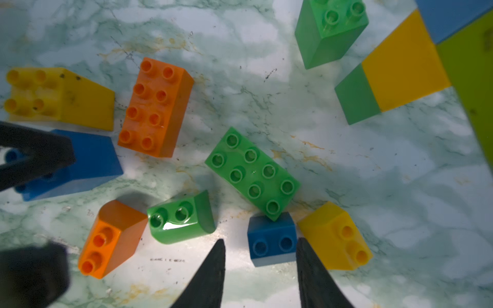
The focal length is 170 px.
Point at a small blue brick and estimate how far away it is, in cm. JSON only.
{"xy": [273, 239], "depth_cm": 11.0}
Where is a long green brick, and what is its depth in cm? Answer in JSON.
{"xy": [262, 181], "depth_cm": 12.2}
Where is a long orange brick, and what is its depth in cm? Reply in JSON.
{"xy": [163, 86], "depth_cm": 12.6}
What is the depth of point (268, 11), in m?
0.148
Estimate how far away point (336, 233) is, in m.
0.111
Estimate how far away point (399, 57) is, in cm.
8.4
